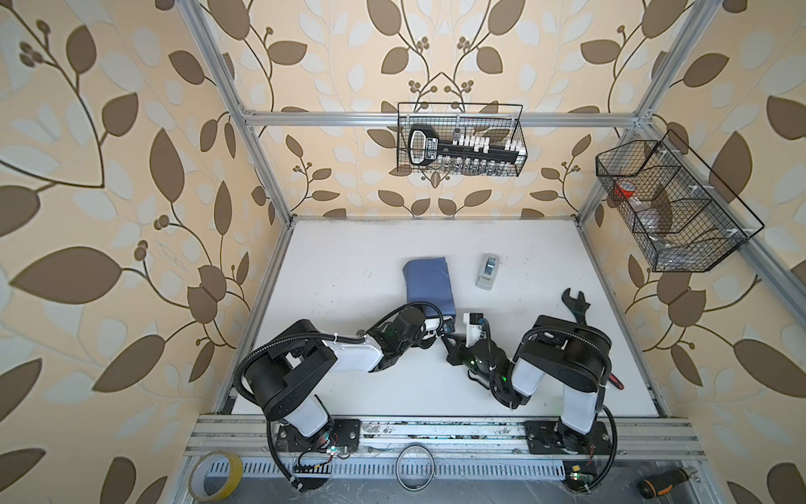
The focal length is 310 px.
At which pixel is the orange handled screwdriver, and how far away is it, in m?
(652, 486), 0.665 m
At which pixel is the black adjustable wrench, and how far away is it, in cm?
(578, 307), 96.7 cm
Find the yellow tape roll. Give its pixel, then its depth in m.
(236, 476), 0.712 m
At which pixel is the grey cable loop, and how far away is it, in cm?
(431, 477), 70.2 cm
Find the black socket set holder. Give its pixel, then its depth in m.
(425, 148), 0.858 m
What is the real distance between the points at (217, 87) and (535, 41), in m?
0.856
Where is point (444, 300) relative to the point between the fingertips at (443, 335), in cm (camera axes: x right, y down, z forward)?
0.7, -9.7, 3.0
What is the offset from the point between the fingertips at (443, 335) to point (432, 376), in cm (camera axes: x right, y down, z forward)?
-3.5, 9.8, -5.5
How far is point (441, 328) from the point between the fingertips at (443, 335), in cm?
14.5
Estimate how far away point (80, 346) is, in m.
0.513
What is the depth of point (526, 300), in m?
0.995
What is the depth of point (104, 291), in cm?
55.0
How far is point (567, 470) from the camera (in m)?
0.712
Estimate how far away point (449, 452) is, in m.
0.741
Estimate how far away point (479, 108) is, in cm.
92.2
